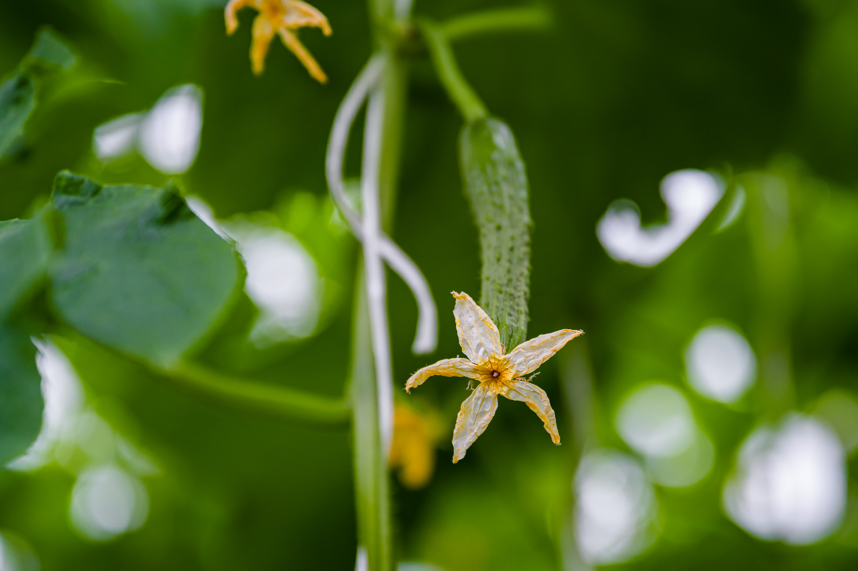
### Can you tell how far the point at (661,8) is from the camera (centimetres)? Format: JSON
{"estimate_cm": 37.6}

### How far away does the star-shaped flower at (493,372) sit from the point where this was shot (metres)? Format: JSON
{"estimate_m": 0.216}

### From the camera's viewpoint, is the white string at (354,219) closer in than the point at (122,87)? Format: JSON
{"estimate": true}

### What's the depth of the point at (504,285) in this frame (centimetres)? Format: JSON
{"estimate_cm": 22.6}

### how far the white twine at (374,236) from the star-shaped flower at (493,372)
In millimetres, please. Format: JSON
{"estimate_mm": 73}

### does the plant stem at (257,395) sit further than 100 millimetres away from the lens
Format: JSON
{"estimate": true}

